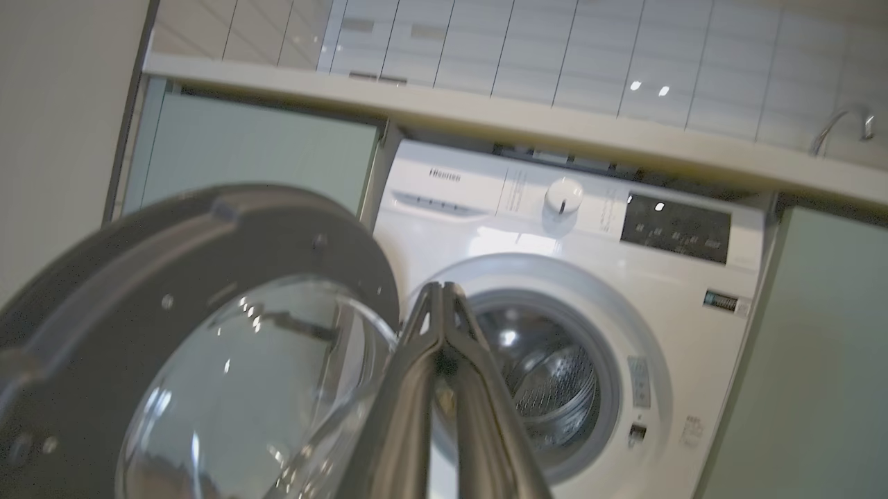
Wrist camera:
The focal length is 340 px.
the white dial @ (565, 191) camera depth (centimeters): 50.4
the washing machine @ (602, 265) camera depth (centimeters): 49.6
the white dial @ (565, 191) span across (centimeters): 5.2
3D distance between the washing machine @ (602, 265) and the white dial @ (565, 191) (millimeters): 122
